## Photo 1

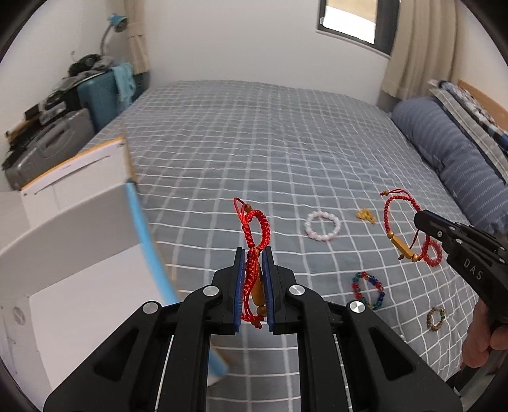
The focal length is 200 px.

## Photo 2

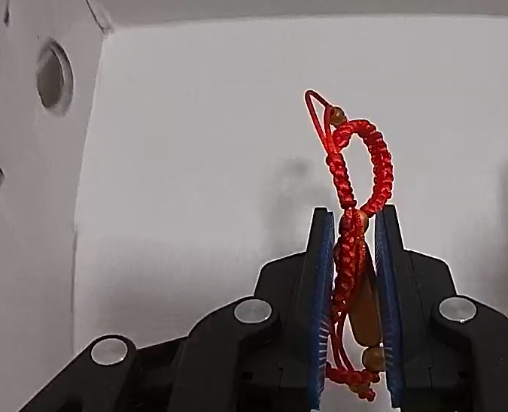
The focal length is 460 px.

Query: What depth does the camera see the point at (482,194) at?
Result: Close to 19.6 centimetres.
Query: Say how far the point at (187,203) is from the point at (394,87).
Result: I'd say 11.5 centimetres.
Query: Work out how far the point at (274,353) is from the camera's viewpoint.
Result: Depth: 7.8 centimetres.
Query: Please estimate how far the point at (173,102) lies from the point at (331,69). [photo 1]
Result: 88.9 centimetres
